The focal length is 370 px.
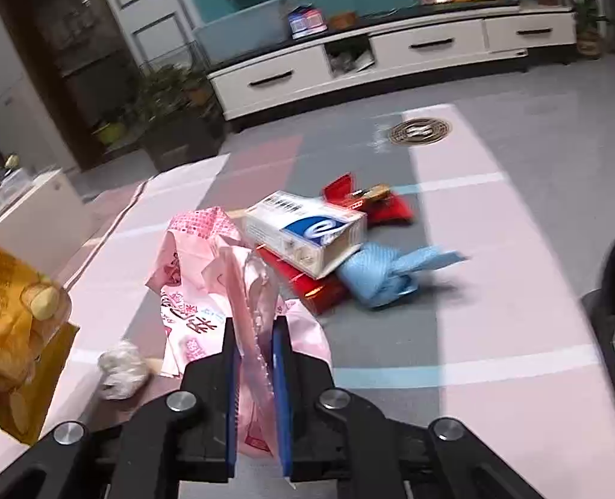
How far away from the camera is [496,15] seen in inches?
55.97

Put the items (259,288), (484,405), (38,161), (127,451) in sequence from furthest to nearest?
(38,161) > (484,405) > (259,288) > (127,451)

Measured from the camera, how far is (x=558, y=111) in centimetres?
121.1

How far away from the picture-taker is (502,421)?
177 mm

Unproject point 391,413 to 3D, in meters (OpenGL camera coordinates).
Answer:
(0.053, -0.098, -0.205)

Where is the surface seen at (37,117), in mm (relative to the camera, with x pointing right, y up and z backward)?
(-2098, 1044, -2210)

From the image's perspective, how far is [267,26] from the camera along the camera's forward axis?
163.4cm

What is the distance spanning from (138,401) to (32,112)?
9.930ft

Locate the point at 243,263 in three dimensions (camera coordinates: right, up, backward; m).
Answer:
(-0.022, -0.005, -0.126)

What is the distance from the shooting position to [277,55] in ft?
5.398

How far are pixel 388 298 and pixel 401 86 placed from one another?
1.792m

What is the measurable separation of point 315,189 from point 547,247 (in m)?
0.258

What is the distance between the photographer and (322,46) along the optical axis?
5.287 ft

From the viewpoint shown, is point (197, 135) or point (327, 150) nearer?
point (327, 150)

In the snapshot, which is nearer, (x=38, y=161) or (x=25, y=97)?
(x=25, y=97)

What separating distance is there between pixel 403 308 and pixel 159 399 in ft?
0.704

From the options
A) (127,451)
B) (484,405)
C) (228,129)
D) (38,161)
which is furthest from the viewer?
(38,161)

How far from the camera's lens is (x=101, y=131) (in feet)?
9.012

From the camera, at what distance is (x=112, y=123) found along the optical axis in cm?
284.1

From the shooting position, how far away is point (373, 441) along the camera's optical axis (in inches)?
2.65

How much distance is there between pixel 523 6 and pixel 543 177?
1221mm

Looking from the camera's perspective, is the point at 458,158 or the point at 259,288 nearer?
the point at 259,288

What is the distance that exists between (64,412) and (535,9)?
230.3 cm
